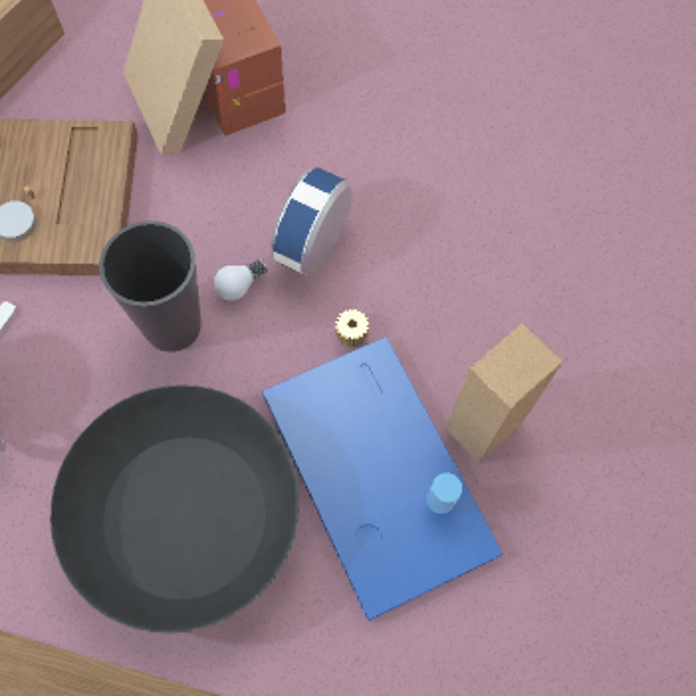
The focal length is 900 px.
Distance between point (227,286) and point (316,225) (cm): 9.5
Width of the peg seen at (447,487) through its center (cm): 2.1
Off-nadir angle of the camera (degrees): 22
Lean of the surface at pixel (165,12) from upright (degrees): 25
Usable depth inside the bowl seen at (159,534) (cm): 4.7
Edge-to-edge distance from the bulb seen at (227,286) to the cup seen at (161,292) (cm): 1.9
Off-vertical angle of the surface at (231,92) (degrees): 0
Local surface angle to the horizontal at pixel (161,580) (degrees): 0
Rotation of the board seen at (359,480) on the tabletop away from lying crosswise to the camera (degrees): 64
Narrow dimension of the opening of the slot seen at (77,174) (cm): 2.4
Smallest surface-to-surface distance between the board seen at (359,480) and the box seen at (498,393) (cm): 0.9
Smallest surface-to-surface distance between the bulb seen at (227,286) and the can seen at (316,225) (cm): 1.0
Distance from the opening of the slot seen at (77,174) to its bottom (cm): 0.5
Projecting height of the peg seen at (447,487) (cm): 4.1
